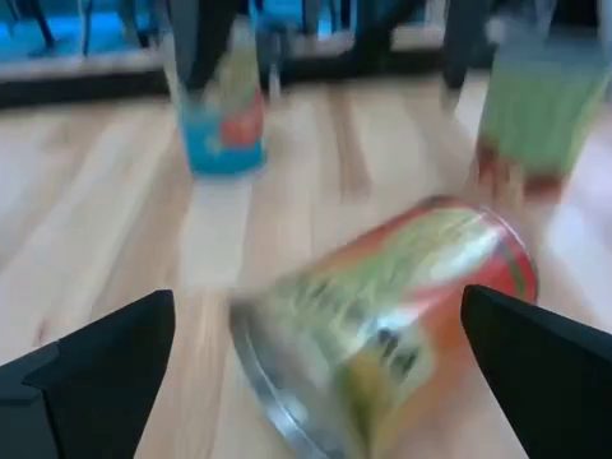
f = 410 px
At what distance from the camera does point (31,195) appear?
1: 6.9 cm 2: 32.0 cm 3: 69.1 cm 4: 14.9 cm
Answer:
2
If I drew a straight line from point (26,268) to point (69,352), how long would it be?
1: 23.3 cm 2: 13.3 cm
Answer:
1
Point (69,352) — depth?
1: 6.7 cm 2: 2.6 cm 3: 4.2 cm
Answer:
1
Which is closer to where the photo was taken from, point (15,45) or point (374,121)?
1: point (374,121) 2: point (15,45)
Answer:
1
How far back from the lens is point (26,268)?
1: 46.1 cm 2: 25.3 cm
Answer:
2
